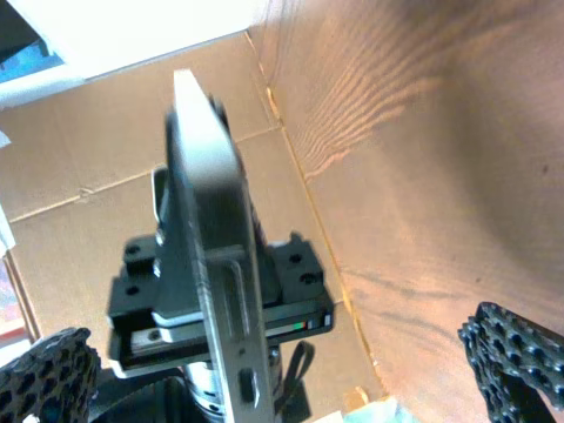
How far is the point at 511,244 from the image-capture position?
0.912 feet

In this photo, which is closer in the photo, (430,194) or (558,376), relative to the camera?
(558,376)

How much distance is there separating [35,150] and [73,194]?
4.37 inches

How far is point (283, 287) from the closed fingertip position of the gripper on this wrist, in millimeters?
79

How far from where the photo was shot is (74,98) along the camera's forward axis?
724 mm

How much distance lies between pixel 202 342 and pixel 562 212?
0.706 feet

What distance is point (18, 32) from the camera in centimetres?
66.6

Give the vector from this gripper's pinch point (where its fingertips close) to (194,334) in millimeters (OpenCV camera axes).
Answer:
(-30, 14, 54)

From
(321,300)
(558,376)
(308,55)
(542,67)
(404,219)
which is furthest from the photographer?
(308,55)

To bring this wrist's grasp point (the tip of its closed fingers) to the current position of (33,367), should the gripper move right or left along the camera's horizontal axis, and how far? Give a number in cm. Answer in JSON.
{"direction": "left", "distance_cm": 4.4}

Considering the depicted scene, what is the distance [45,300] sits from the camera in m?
0.70

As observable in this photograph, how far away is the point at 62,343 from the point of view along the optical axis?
8.3 cm

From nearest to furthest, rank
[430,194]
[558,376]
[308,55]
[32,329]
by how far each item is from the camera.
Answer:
[558,376]
[430,194]
[308,55]
[32,329]

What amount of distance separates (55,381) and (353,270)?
2.023 ft

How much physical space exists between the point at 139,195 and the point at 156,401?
0.58 meters

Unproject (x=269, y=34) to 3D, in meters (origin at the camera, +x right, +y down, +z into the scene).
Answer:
(-0.021, -0.296, 0.634)

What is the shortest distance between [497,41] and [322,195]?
0.47 meters

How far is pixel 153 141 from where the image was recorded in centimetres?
74.1

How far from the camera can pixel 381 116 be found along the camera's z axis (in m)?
0.39

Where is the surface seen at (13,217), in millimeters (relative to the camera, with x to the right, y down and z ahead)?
(-510, 12, 696)

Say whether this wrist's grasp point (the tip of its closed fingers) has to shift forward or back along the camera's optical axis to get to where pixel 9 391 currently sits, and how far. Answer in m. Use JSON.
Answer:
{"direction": "back", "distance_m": 0.029}

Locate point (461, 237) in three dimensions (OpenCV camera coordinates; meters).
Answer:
(0.153, 0.022, 0.332)

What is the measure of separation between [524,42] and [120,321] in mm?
251

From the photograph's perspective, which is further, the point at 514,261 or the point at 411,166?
the point at 411,166

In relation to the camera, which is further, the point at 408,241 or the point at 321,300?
the point at 408,241

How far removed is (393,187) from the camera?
41.7 centimetres

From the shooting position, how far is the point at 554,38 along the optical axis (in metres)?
0.19
